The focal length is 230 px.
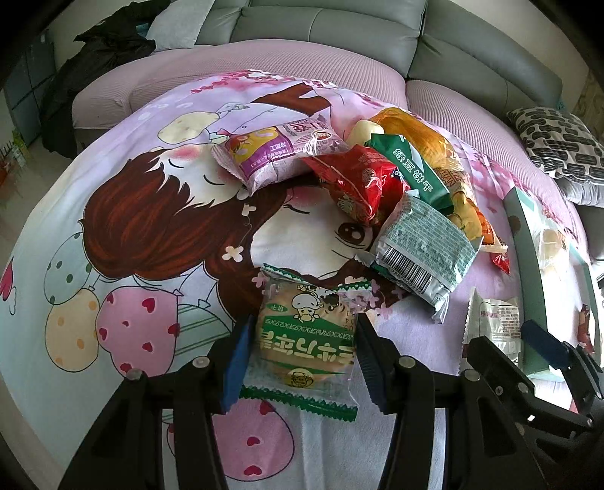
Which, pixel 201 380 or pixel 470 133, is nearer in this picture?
pixel 201 380

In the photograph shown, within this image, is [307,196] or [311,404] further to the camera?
[307,196]

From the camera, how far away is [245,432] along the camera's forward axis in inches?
3.60

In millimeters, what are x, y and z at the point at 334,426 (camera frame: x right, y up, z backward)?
(18, -88, -99)

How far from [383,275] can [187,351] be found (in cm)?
12.5

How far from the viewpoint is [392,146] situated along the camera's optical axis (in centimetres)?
14.3

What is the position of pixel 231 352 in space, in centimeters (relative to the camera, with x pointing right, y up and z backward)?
(-2.7, -3.6, -8.2)

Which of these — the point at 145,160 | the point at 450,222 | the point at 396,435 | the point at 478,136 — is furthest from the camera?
the point at 478,136

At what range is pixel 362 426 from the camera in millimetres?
100

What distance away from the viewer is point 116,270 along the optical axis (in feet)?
0.388

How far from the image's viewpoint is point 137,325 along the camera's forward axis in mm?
108

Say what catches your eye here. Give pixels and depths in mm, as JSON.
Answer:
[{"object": "green biscuit packet", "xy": [306, 339], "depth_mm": 102}]

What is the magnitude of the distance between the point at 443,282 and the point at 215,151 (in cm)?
18.8

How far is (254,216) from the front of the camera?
0.514 ft

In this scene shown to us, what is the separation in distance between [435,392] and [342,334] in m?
0.052

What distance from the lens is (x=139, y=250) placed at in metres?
0.128

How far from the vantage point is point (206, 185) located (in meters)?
0.162

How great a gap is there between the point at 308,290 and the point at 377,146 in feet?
0.365
